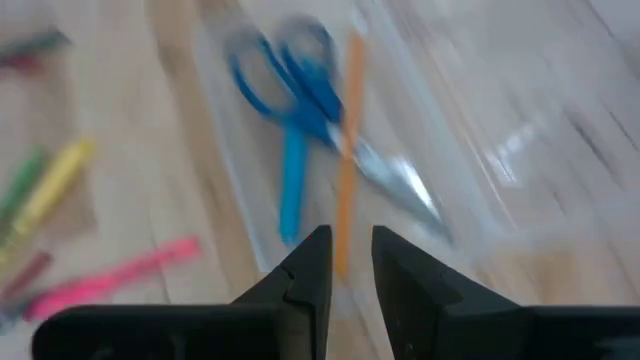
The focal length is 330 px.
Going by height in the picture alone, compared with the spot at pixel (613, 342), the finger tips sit higher.
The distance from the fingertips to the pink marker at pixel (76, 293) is 23.4 centimetres.
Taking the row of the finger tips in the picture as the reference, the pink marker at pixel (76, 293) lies below it.
